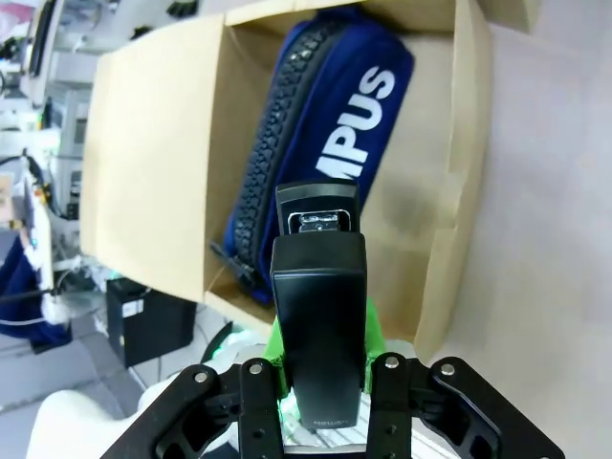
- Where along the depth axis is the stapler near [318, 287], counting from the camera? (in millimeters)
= 97
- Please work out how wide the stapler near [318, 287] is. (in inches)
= 1.0
